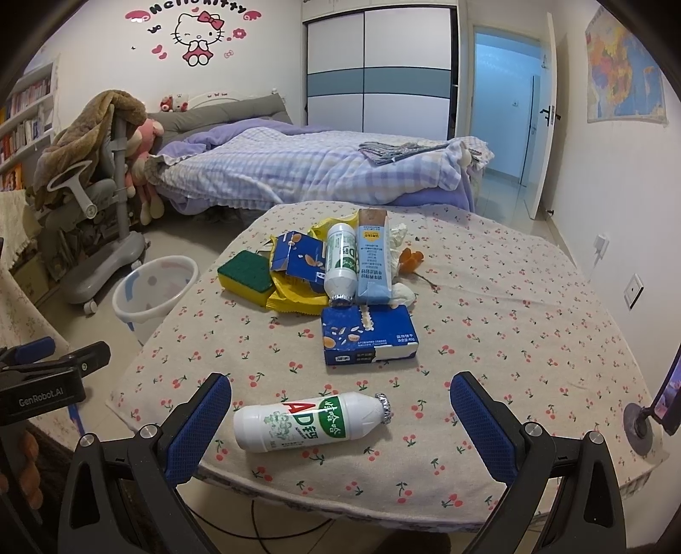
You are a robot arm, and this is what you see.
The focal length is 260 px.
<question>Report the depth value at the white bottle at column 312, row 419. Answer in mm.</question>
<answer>168 millimeters</answer>
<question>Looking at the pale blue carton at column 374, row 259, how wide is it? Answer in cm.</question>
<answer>3.6 centimeters</answer>
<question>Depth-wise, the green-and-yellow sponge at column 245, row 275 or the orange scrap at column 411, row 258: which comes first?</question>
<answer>the green-and-yellow sponge</answer>
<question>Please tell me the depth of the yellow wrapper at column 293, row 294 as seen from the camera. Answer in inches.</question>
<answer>11.8 inches</answer>
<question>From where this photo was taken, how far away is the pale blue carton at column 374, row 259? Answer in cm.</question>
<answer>28.2 centimeters</answer>
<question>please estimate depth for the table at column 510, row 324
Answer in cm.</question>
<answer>30.0 centimeters</answer>
